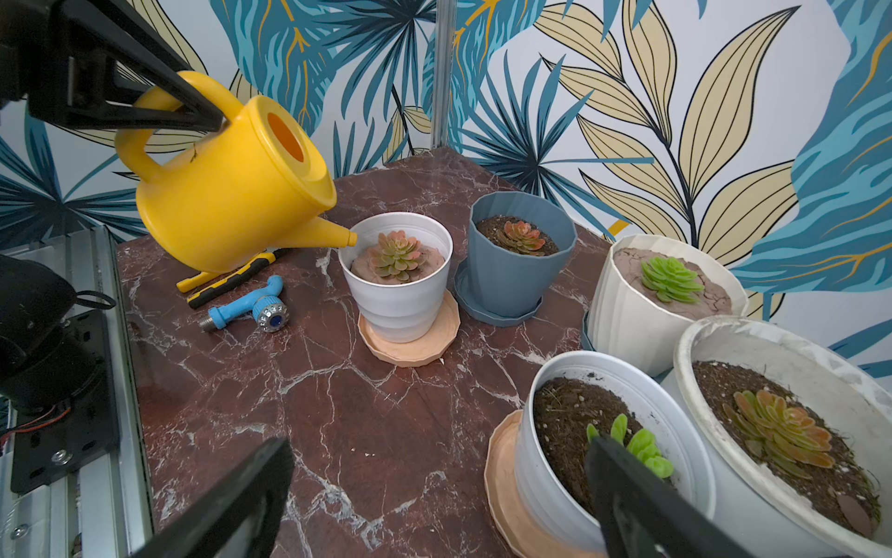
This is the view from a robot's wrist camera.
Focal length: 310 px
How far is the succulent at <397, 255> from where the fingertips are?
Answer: 10.8 inches
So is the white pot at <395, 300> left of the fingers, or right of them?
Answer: Left
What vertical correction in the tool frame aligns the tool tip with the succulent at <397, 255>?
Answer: Down: 2.1 inches
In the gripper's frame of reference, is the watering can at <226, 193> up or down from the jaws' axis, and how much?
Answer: Up: 1.3 inches
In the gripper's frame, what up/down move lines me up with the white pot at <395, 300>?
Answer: Down: 3.0 inches
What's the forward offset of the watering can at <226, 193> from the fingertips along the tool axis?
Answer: 6.7 inches
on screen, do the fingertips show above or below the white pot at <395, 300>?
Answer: Below
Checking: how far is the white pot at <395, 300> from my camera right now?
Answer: 12.6 inches
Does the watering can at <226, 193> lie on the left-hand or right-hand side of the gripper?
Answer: Left
